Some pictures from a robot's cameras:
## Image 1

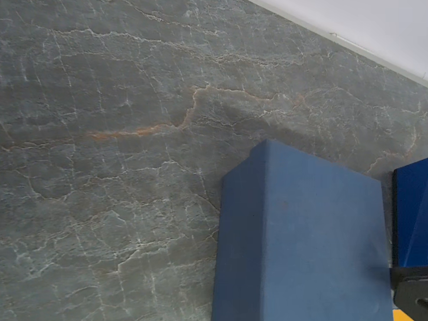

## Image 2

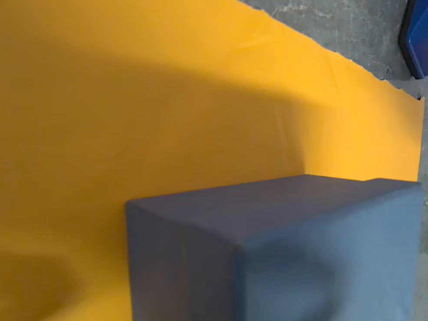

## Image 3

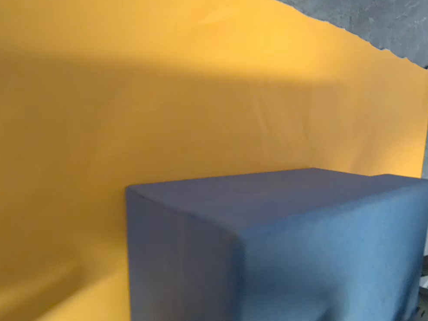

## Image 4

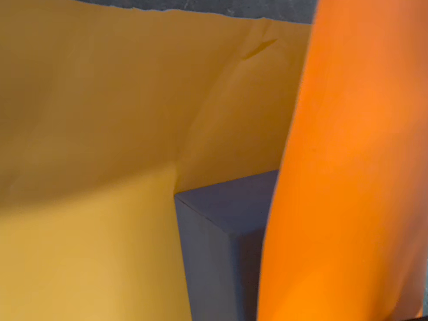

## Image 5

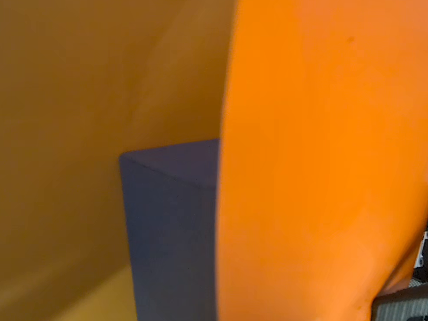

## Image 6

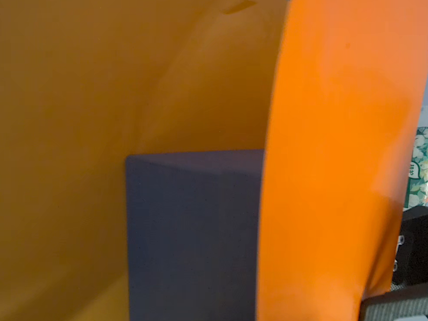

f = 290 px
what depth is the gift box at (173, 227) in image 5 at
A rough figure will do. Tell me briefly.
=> 9 cm, roughly.
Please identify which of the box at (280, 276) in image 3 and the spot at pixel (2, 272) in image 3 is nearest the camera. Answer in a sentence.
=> The box at (280, 276) in image 3 is in front.
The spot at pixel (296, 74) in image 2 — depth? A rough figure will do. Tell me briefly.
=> Roughly 19 cm from the viewpoint.
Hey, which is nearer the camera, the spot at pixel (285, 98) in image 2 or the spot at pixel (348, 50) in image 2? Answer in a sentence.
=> The spot at pixel (285, 98) in image 2 is nearer the lens.
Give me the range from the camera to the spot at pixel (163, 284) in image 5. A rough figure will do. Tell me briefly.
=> Close to 10 cm.
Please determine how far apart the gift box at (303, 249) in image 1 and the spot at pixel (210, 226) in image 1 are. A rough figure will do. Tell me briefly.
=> Around 9 cm, point to point.
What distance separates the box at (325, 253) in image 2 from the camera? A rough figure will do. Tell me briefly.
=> Estimated at 9 cm.
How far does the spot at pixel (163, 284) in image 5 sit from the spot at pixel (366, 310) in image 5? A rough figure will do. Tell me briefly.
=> Looks like 9 cm.
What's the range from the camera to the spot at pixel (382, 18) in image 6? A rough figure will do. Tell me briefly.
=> Looks like 7 cm.
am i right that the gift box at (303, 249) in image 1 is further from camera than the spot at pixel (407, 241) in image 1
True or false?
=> False
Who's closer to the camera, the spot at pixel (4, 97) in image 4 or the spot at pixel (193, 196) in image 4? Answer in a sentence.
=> That would be the spot at pixel (4, 97) in image 4.
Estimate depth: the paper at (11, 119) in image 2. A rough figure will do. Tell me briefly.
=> 11 cm, roughly.
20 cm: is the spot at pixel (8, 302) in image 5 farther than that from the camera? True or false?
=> False
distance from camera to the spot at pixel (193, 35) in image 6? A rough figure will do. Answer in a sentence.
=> The spot at pixel (193, 35) in image 6 sits about 13 cm away.
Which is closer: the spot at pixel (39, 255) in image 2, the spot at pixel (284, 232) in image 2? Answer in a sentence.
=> The spot at pixel (284, 232) in image 2 is in front.
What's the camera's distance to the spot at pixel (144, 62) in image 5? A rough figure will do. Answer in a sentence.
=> The spot at pixel (144, 62) in image 5 sits about 11 cm away.
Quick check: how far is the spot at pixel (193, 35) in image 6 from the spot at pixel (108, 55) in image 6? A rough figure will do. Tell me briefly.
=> Around 4 cm, point to point.
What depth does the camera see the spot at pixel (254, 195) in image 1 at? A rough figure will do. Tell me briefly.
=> 21 cm.
